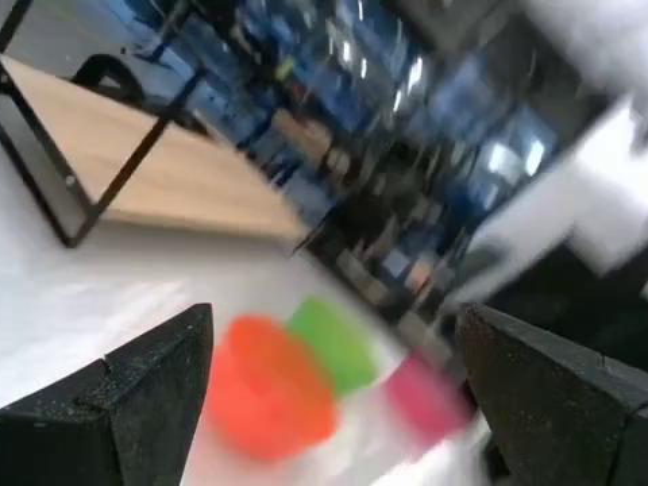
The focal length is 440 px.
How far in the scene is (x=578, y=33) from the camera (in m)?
2.525

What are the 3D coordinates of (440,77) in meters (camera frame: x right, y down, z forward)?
(0.714, -1.018, 2.737)

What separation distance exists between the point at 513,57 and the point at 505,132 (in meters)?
0.442

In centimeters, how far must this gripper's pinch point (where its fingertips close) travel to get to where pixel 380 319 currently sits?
76.1

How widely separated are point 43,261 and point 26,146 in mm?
149

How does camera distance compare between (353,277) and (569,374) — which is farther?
(353,277)

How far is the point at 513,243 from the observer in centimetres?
282.9

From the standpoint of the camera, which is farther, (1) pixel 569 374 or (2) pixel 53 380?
(2) pixel 53 380

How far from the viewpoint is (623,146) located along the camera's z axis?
2639 millimetres

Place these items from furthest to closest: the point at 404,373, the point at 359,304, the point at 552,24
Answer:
1. the point at 552,24
2. the point at 359,304
3. the point at 404,373

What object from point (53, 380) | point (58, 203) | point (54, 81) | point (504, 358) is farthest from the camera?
point (54, 81)

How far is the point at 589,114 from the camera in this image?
264.7 cm

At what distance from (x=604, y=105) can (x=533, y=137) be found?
0.398 m

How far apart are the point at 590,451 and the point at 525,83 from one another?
3.029m

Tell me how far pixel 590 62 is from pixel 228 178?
2.669 meters

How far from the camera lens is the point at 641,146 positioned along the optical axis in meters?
2.610

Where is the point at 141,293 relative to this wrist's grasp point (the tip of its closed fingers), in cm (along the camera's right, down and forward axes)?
(-16.5, 2.5, 26.5)

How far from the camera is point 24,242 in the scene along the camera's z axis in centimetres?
31.2

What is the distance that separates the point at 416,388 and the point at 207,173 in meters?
0.401

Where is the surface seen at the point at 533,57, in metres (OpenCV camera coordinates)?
(1.237, -1.099, 2.655)

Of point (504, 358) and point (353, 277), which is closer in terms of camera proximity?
point (504, 358)

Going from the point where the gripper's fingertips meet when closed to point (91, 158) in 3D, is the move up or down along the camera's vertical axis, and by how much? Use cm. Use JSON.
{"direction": "up", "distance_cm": 9.4}

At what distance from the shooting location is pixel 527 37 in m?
2.643

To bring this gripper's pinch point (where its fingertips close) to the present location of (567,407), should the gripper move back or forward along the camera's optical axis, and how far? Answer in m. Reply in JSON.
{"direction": "back", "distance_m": 0.038}

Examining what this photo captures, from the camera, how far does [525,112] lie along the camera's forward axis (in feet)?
8.876

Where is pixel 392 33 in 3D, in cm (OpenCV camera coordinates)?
(41.8, -130.3, 274.0)

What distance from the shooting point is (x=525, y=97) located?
269.5 cm
